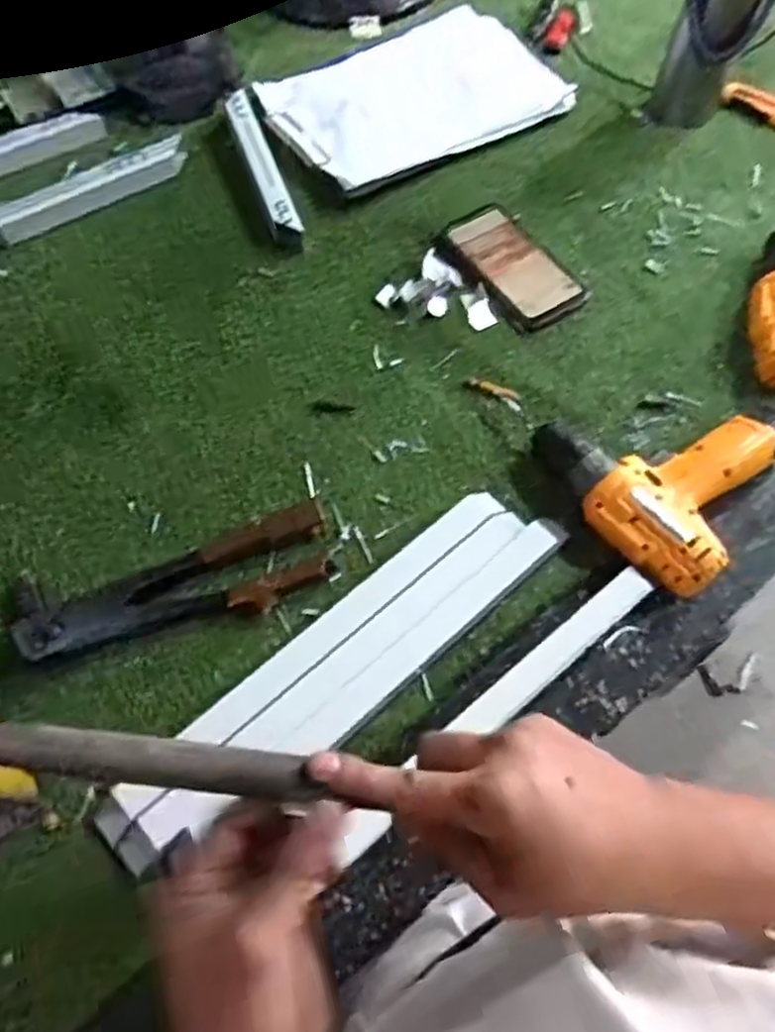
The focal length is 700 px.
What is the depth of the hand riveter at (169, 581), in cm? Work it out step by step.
Endpoints: (12, 639), (323, 554)
Actual size ≈ 26.5 cm
Apparent size = √((323 − 12)² + (639 − 554)²) = 322 px
Depth = focal length × actual size / apparent size = 700 × 26.5 / 322 = 57.6 cm
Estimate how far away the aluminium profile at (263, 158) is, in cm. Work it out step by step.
Endpoints: (230, 94), (294, 247)
Actual size ≈ 18.5 cm
Apparent size = √((294 − 230)² + (247 − 94)²) = 166 px
Depth = focal length × actual size / apparent size = 700 × 18.5 / 166 = 78.0 cm
